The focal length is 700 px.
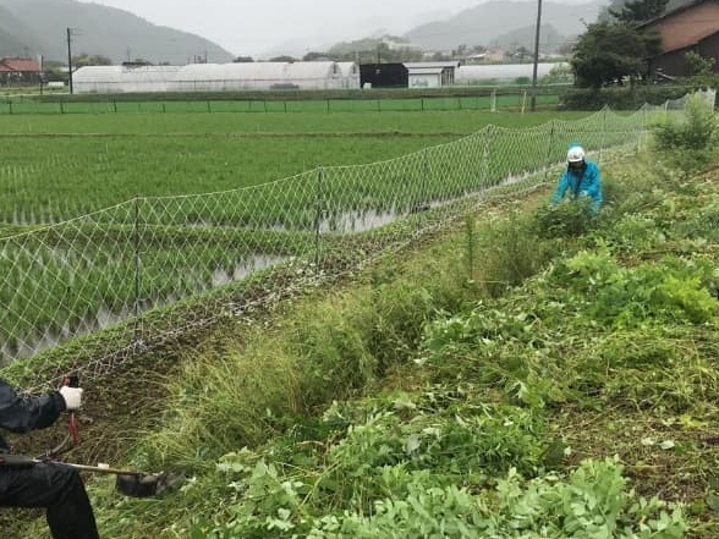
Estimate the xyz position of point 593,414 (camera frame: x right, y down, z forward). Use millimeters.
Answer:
(1173, 729, 3497)

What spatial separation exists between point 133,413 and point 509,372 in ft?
9.79

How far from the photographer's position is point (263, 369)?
463 centimetres

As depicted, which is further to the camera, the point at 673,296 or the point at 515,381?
the point at 673,296

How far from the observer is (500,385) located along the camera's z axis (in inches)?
152

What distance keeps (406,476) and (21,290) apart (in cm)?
641

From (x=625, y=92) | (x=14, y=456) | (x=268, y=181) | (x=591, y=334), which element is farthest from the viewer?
(x=625, y=92)

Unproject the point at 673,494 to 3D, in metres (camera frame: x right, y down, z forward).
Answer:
(1.26, 0.91, 2.80)

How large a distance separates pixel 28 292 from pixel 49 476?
5078mm

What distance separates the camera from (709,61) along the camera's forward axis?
38.6 m

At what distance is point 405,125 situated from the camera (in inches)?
1157

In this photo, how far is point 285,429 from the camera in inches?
166

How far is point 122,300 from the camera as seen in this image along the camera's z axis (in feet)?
25.5

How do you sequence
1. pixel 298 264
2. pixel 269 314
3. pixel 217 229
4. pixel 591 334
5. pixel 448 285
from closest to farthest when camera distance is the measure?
pixel 591 334 → pixel 448 285 → pixel 269 314 → pixel 298 264 → pixel 217 229

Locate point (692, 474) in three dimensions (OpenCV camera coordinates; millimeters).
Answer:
(1387, 855, 2900)

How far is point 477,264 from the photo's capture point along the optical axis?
6605mm

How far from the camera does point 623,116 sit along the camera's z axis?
2355 cm

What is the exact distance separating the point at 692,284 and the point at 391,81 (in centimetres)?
6198

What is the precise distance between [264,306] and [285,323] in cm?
134

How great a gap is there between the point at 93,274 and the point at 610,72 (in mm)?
34305

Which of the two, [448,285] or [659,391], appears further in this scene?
[448,285]

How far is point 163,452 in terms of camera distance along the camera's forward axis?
416 cm

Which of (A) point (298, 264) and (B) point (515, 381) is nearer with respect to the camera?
(B) point (515, 381)
